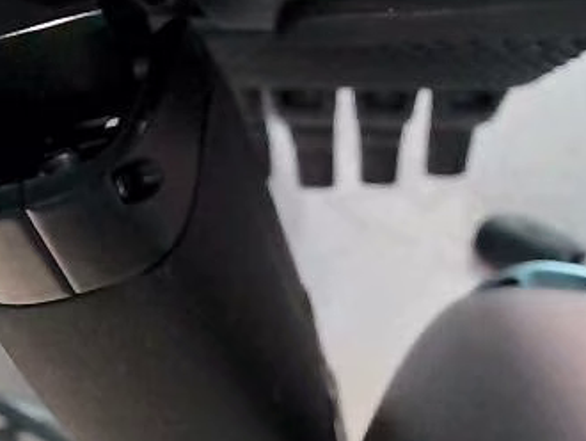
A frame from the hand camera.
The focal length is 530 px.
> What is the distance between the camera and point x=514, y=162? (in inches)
21 in
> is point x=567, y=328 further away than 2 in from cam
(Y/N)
Y
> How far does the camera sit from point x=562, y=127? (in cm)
56 cm
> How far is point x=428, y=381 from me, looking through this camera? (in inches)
4 in
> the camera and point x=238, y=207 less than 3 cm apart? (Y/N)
N
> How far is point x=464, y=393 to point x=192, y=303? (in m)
0.05 m
